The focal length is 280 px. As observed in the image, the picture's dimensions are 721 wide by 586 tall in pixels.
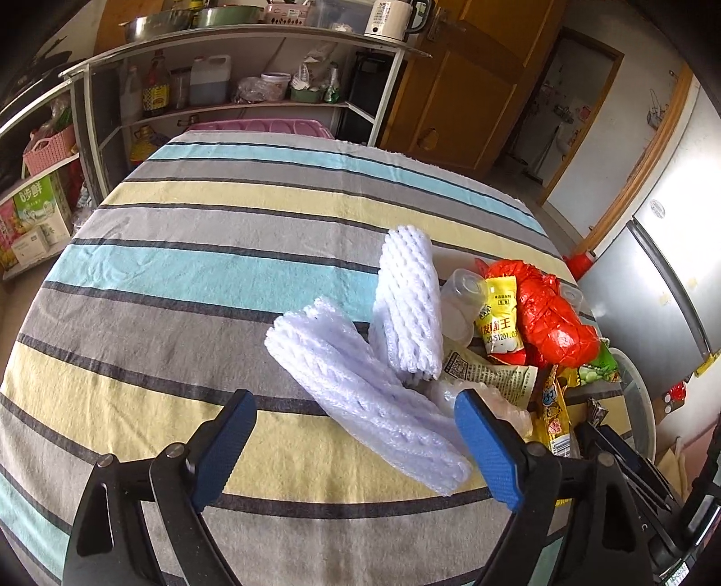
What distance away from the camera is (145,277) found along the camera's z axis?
14.8cm

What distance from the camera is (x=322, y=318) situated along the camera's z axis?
0.131m

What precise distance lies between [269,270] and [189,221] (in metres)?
0.093

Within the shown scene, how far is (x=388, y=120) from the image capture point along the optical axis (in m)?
0.964

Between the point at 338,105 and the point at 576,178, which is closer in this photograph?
the point at 338,105

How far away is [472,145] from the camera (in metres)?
1.194

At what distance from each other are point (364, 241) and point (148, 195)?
222 millimetres

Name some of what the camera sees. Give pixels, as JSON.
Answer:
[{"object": "white foam net sleeve", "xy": [361, 397]}]

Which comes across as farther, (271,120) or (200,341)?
(271,120)

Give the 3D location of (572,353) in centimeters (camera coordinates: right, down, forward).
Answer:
(13.1, 2.3, 13.0)

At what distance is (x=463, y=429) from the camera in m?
0.096

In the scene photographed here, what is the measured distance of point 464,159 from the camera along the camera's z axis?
126.9cm

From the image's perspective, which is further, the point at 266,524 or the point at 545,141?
the point at 545,141

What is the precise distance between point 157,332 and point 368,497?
5.75 inches

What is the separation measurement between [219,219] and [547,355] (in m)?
0.262

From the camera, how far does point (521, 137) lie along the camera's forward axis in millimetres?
2258

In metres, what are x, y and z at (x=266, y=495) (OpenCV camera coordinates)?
(-0.042, 0.082, 0.102)

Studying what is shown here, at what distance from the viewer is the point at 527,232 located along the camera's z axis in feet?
1.080
